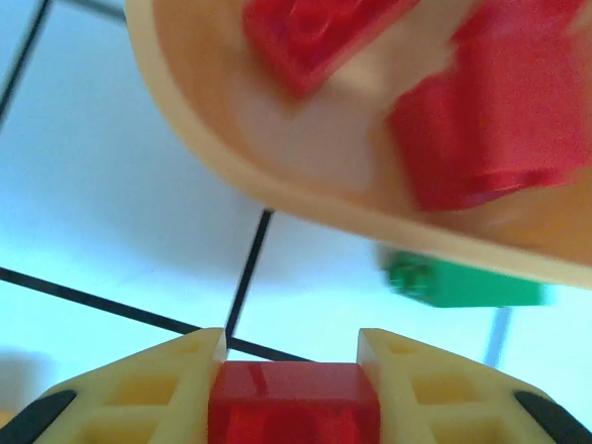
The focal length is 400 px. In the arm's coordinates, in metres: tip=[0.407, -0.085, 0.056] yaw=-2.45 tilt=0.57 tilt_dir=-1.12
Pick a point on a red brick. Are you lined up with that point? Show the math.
Red brick: at (295, 402)
Going straight down, the gripper lands at: (288, 349)
Offset right in the picture ≈ -0.004 m
Offset up in the picture ≈ 0.000 m
Picture right, in the arm's axes = (cos(yaw), sin(yaw)) = (cos(-2.45), sin(-2.45)) = (-0.770, -0.638)
Picture up, in the arm's axes = (-sin(yaw), cos(yaw)) = (0.638, -0.770)
Move = offset right · picture right + offset up · picture up = -0.004 · (-0.770, -0.638) + 0.000 · (0.638, -0.770) = (0.003, 0.003) m
Target = tip + move = (0.407, -0.085) + (0.003, 0.003) = (0.410, -0.082) m
Length of the move = √(0.003² + 0.003²) = 0.004 m
Lined up (within 0.02 m)? 0.004 < 0.02, so yes
